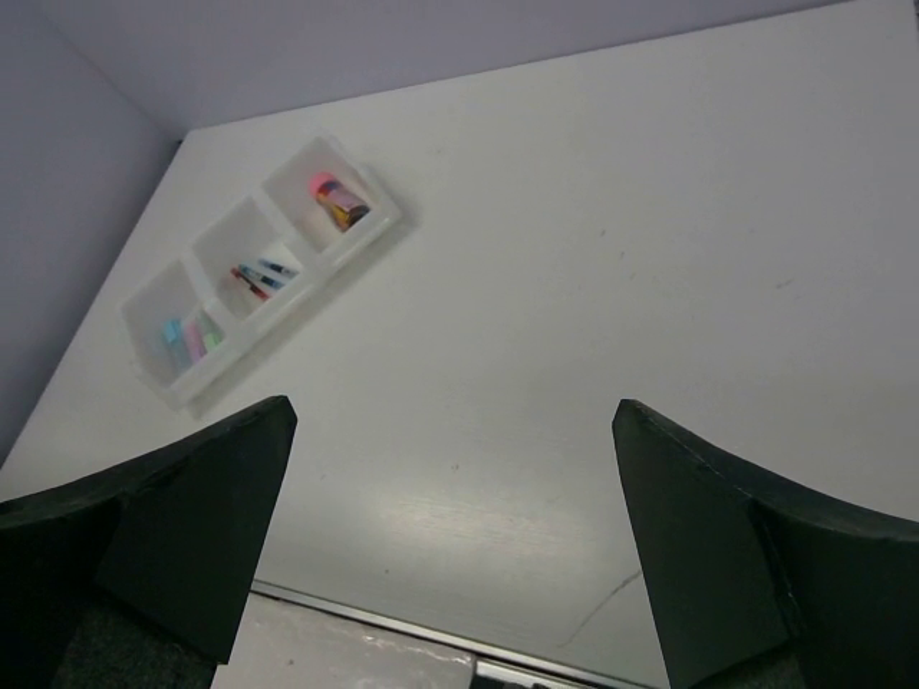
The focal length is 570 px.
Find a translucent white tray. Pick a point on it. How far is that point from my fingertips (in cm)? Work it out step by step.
Where the fingertips would meet: at (450, 412), depth ≈ 14.9 cm
Translucent white tray: at (279, 226), depth ≈ 67.3 cm
Forward = object depth − fingertip depth = 67.3 − 14.9 = 52.4 cm
Right of the fingertips ≈ -22.5 cm
Down from the fingertips ≈ -15.6 cm
Total distance = √(forward² + right² + down²) = √(52.4² + (-22.5)² + (-15.6)²) = 59.1 cm
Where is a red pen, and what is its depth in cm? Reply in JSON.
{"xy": [256, 290], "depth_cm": 74.3}
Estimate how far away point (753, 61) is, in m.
0.62
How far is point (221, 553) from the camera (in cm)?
11.0
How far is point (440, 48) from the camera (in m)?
0.78
